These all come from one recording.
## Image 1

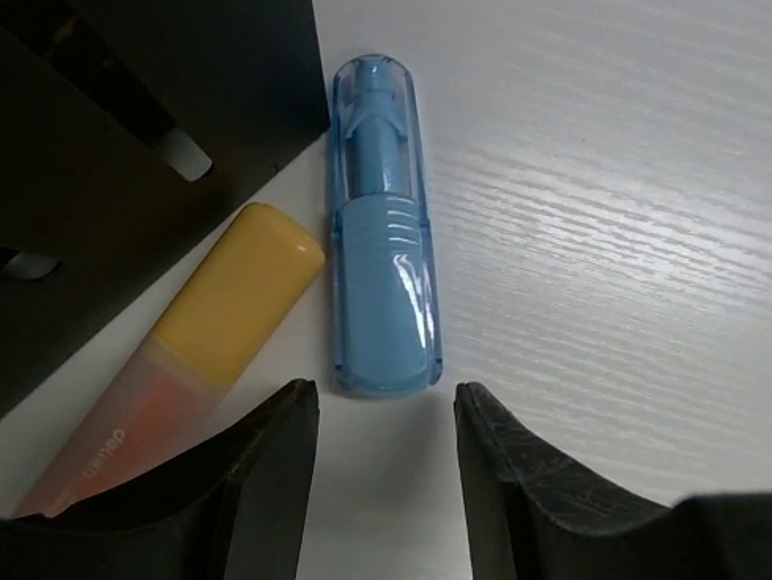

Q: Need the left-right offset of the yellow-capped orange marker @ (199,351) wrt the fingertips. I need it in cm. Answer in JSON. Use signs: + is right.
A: {"right_cm": -4.1}
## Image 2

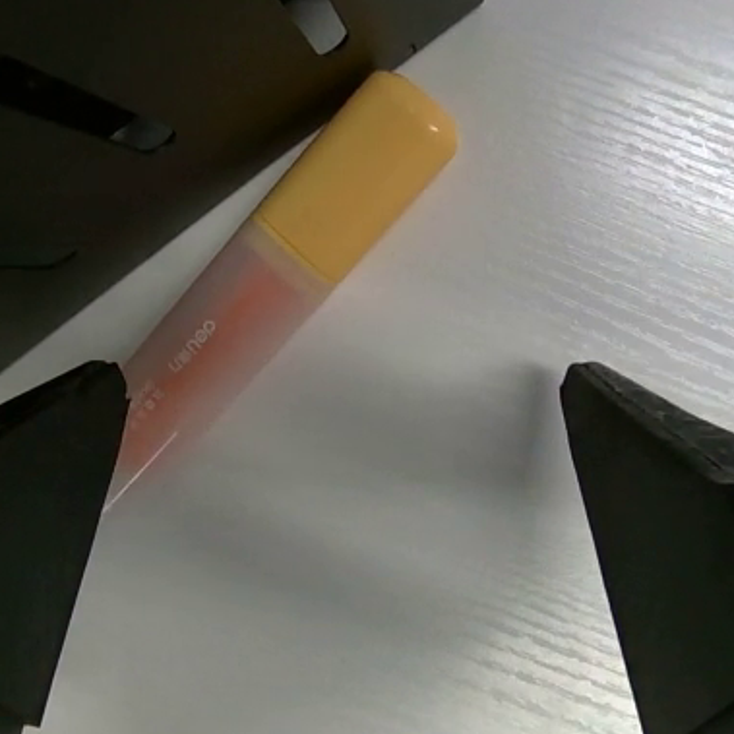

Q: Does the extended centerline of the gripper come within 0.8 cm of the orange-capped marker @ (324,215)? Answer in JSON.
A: {"value": false}
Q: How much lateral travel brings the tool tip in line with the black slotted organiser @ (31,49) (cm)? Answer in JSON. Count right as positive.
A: {"right_cm": -2.9}
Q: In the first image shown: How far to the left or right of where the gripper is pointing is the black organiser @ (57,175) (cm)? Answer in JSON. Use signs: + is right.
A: {"right_cm": -4.3}
